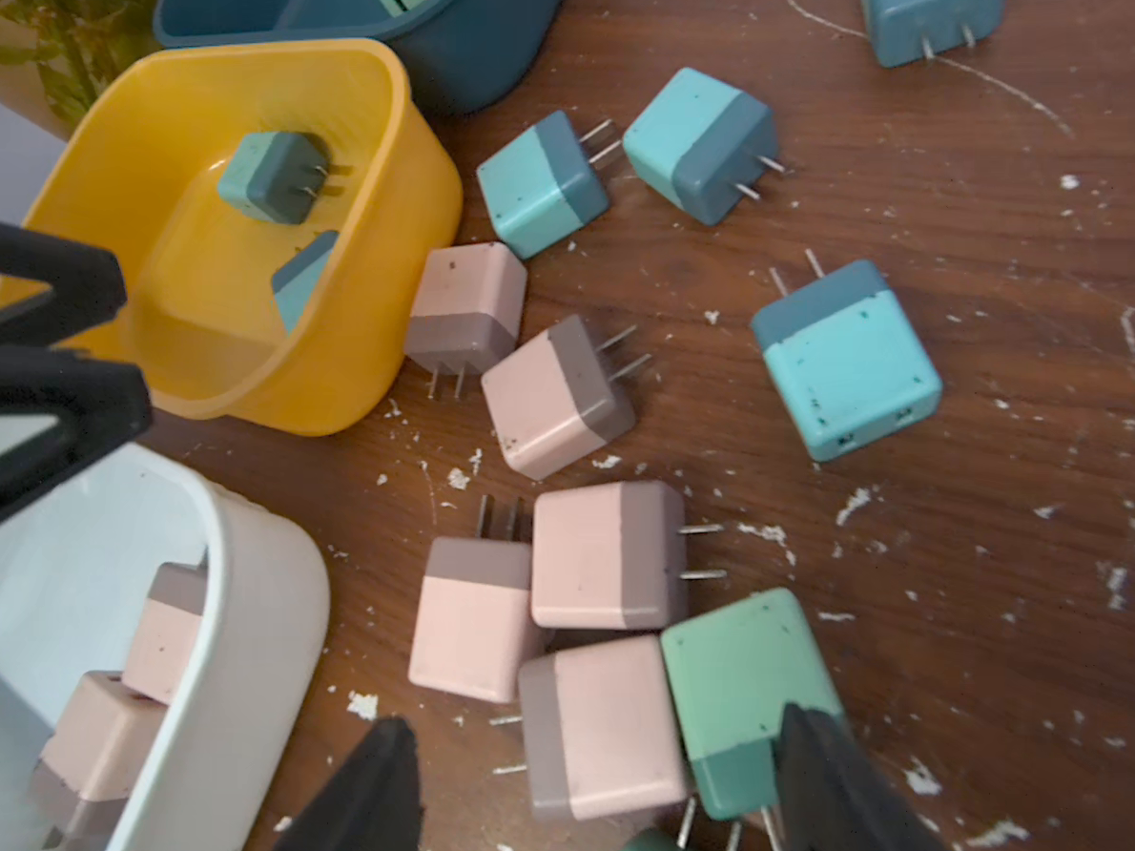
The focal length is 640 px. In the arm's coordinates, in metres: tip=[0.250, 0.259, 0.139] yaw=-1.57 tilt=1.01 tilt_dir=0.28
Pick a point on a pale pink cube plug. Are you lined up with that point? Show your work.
Pale pink cube plug: pixel (608, 736)
Spot straight below the gripper: (717, 755)
Gap right in the picture ~ -0.031 m
Gap up in the picture ~ 0.004 m
Picture right, in the arm's axes = (cos(yaw), sin(yaw)) = (cos(-1.57), sin(-1.57)) = (0.001, -1.000)
Picture up, in the arm's axes = (-sin(yaw), cos(yaw)) = (1.000, 0.001)
Move = gap right * picture right + gap up * picture up = -0.031 * (0.001, -1.000) + 0.004 * (1.000, 0.001) = (0.004, 0.031) m
Target = tip + move = (0.250, 0.259) + (0.004, 0.031) = (0.254, 0.290) m
Distance to move = sqrt(0.004**2 + 0.031**2) = 0.031 m
Lined up (within 0.02 m)? 0.031 >= 0.02, so no
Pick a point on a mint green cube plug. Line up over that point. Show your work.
Mint green cube plug: pixel (740, 683)
Spot straight below the gripper: (717, 755)
Gap right in the picture ~ 0.008 m
Gap up in the picture ~ 0.016 m
Picture right, in the arm's axes = (cos(yaw), sin(yaw)) = (cos(-1.57), sin(-1.57)) = (0.001, -1.000)
Picture up, in the arm's axes = (-sin(yaw), cos(yaw)) = (1.000, 0.001)
Move = gap right * picture right + gap up * picture up = 0.008 * (0.001, -1.000) + 0.016 * (1.000, 0.001) = (0.016, -0.008) m
Target = tip + move = (0.250, 0.259) + (0.016, -0.008) = (0.266, 0.251) m
Distance to move = sqrt(0.016**2 + (-0.008)**2) = 0.018 m
Lined up before moving (within 0.02 m)? 0.018 < 0.02, so yes
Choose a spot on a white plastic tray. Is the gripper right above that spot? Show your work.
White plastic tray: pixel (268, 596)
Spot straight below the gripper: (717, 755)
Gap right in the picture ~ -0.153 m
Gap up in the picture ~ 0.044 m
Picture right, in the arm's axes = (cos(yaw), sin(yaw)) = (cos(-1.57), sin(-1.57)) = (0.001, -1.000)
Picture up, in the arm's axes = (-sin(yaw), cos(yaw)) = (1.000, 0.001)
Move = gap right * picture right + gap up * picture up = -0.153 * (0.001, -1.000) + 0.044 * (1.000, 0.001) = (0.044, 0.153) m
Target = tip + move = (0.250, 0.259) + (0.044, 0.153) = (0.294, 0.412) m
Distance to move = sqrt(0.044**2 + 0.153**2) = 0.159 m
Lined up (within 0.02 m)? 0.159 >= 0.02, so no
